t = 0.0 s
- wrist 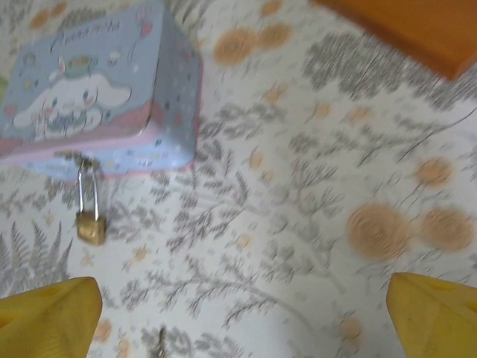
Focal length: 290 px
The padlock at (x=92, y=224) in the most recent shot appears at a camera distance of 0.26 m.
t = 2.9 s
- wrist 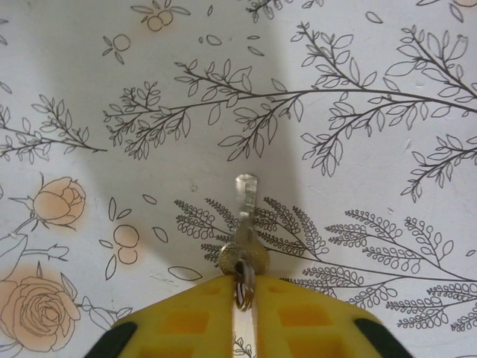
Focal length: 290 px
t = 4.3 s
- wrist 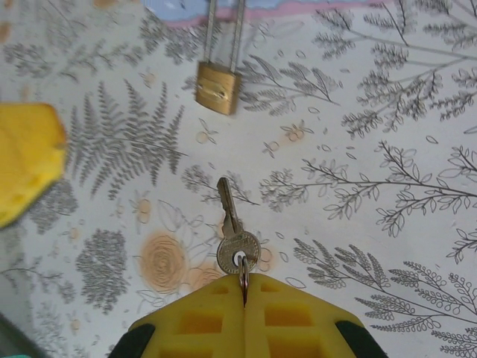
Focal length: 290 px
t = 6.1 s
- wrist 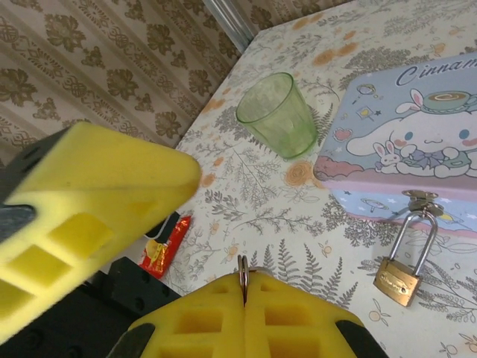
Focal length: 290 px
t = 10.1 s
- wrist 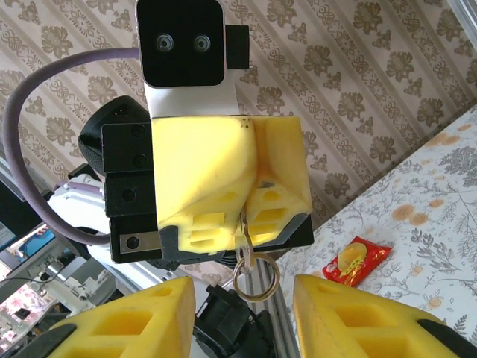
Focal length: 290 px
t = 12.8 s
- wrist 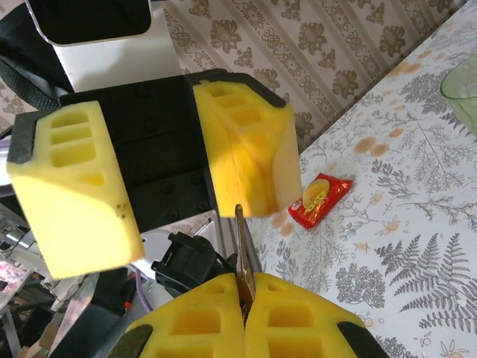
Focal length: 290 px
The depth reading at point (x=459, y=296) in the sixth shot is 0.27 m.
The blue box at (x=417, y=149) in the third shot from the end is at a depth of 0.21 m.
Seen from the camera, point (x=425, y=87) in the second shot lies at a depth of 0.09 m.
